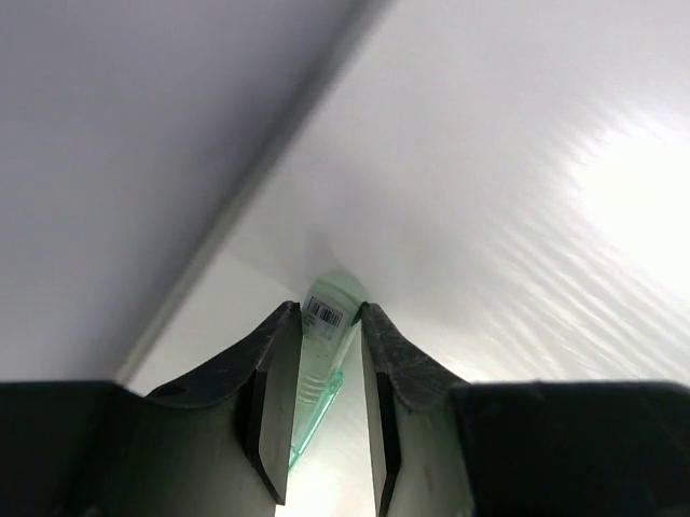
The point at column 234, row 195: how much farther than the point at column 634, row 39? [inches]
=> 1.8 inches
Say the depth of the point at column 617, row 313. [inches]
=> 5.3 inches
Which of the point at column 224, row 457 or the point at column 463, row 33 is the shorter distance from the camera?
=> the point at column 224, row 457
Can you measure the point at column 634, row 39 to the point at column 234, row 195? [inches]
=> 5.3 inches
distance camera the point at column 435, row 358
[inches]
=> 6.0 inches
